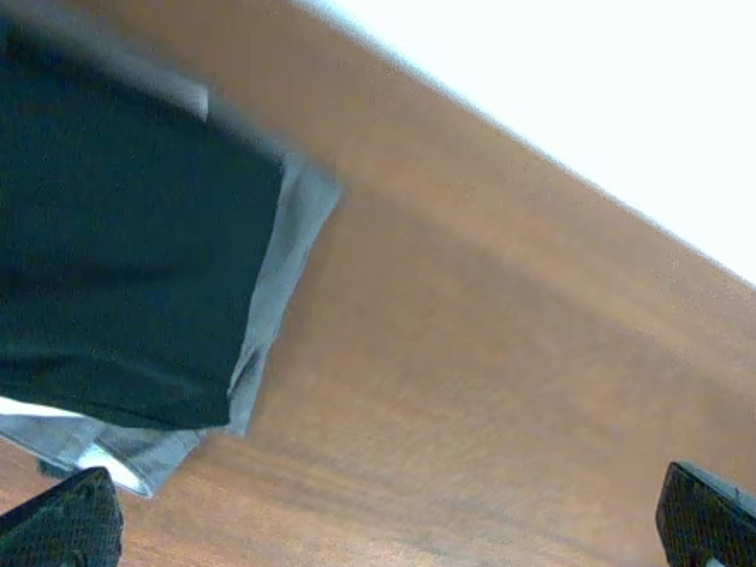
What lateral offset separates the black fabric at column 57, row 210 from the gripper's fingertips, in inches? left: 7.4 inches
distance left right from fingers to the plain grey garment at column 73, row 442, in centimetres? left: 19.8 centimetres
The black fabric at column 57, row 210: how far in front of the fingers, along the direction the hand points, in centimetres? 22.8 centimetres
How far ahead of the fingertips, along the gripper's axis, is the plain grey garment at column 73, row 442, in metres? 0.198 metres
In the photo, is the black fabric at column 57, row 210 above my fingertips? yes
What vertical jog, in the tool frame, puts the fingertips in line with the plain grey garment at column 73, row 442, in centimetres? down: 15.9 centimetres
